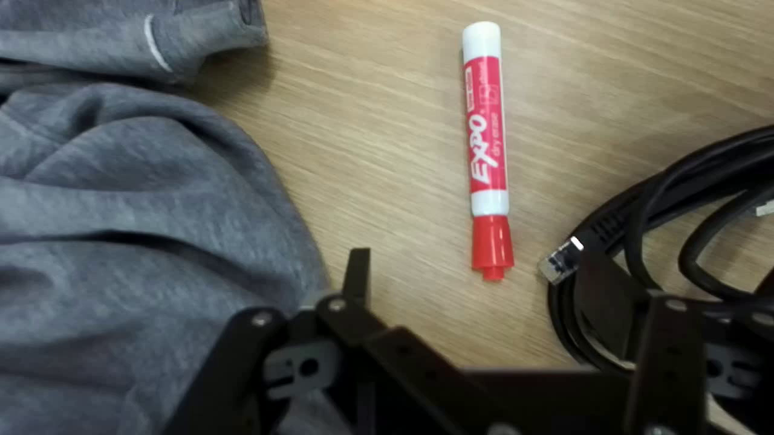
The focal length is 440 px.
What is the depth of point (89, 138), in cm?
16.4
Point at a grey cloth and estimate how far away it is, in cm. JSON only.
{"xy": [157, 240], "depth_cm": 17.2}
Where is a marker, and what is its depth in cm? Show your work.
Pixel: (493, 249)
Edges: (469, 151), (505, 150)
Span in pixels = sqrt((505 - 469)^2 + (151 - 150)^2) = 36 px
True span: about 1.6 cm
Depth = focal length * true span / span in pixels = 440 * 1.6 / 36 = 19.6 cm
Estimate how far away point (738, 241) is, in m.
0.190
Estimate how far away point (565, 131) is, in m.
0.205
